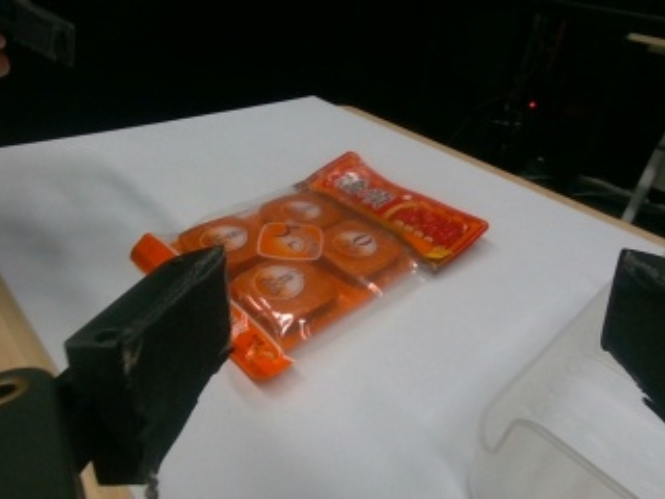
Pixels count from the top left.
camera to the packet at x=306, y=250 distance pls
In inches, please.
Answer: 14.1 in.
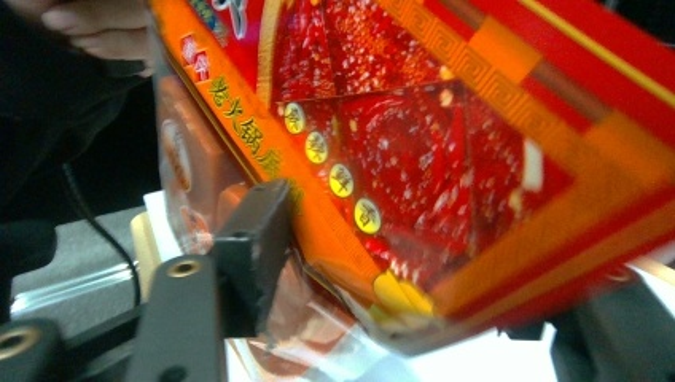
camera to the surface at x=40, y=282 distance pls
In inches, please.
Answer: 49.2 in.
